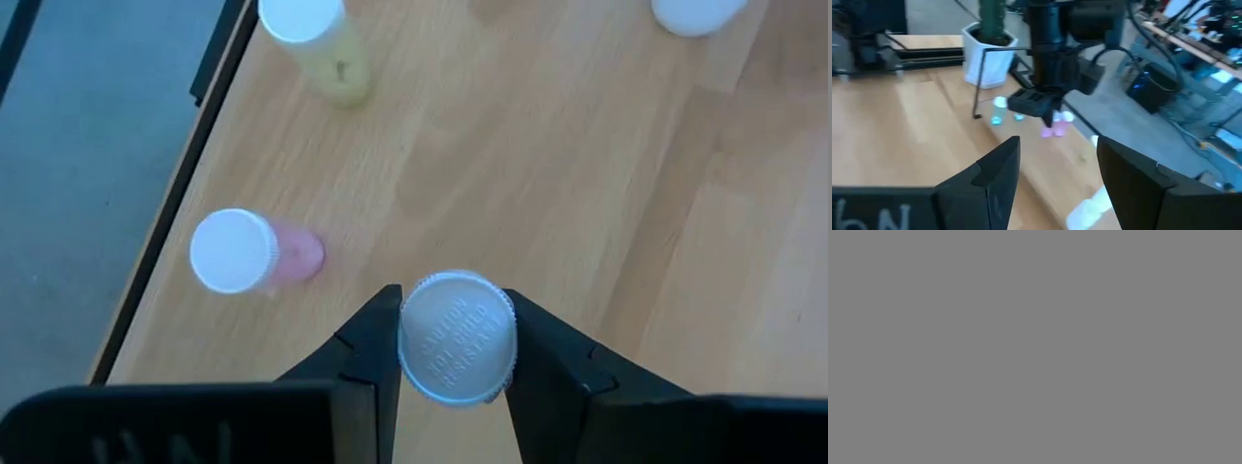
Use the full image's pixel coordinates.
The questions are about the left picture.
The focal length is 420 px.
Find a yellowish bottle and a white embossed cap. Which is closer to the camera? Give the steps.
Yellowish bottle: at (317, 37), depth: about 13.1 cm
White embossed cap: at (456, 338), depth: about 8.8 cm
Comparison: 8.8 < 13.1
Answer: white embossed cap
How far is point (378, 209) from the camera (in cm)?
18.6
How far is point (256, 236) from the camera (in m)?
0.129
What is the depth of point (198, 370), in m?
0.189
